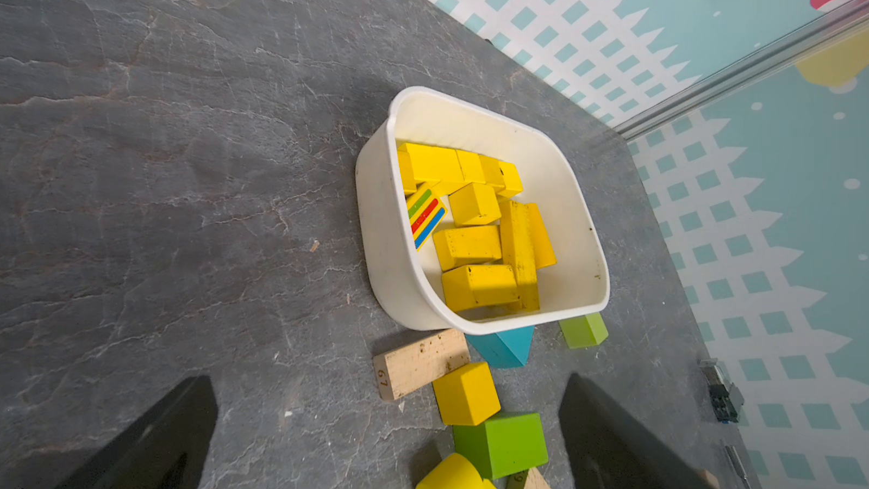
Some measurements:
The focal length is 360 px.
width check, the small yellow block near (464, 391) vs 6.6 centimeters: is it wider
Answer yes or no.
No
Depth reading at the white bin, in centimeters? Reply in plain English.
Seen from the camera, the white bin lies at a depth of 29.4 centimeters.
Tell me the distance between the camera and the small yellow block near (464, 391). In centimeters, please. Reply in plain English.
The depth at the small yellow block near (464, 391) is 23.3 centimeters.
